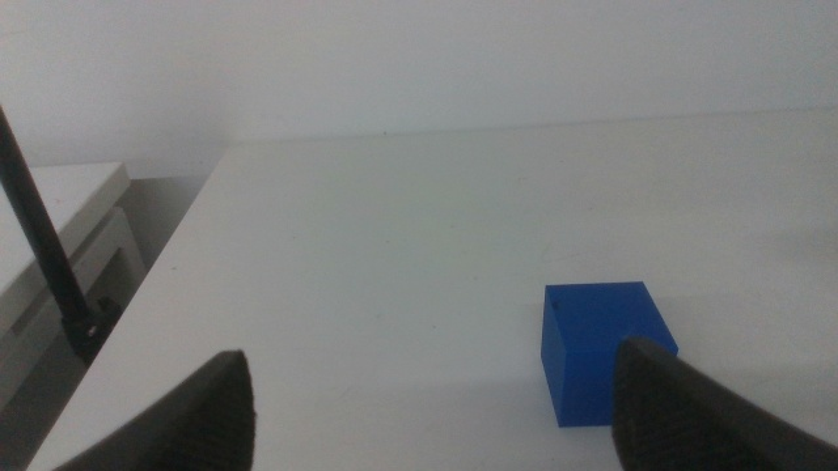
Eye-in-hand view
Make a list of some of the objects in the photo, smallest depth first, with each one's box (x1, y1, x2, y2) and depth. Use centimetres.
1. blue box: [541, 281, 678, 427]; 28.5 cm
2. black metal pole: [0, 107, 89, 323]; 42.1 cm

